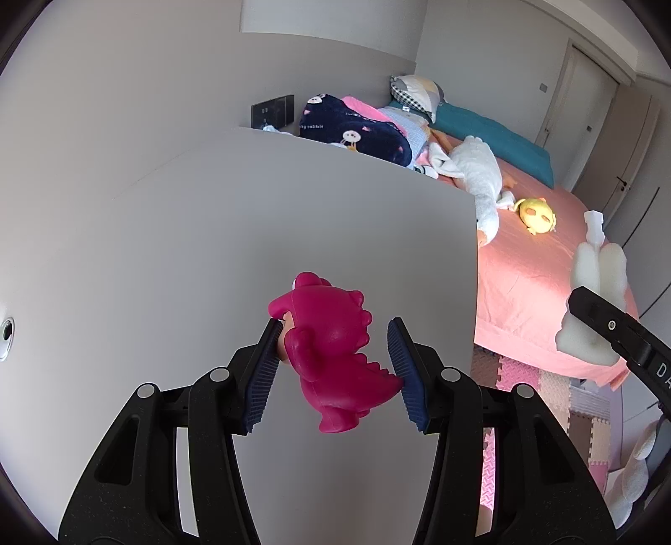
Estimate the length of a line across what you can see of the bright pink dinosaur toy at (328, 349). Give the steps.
Actual size ≈ 3.0 cm
Edge pixels: (292, 366), (366, 332)
Size in pixels = √((366 − 292)² + (366 − 332)²) = 81 px
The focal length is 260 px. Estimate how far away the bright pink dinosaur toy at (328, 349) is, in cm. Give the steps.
Depth = focal length × actual size / size in pixels = 260 × 3.0 / 81 = 9.6 cm
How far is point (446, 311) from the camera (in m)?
0.223
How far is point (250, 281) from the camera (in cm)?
21.6
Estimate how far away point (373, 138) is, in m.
0.559
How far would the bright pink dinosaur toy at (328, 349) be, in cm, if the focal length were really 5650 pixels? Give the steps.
Depth = focal length × actual size / size in pixels = 5650 × 3.0 / 81 = 209.3 cm
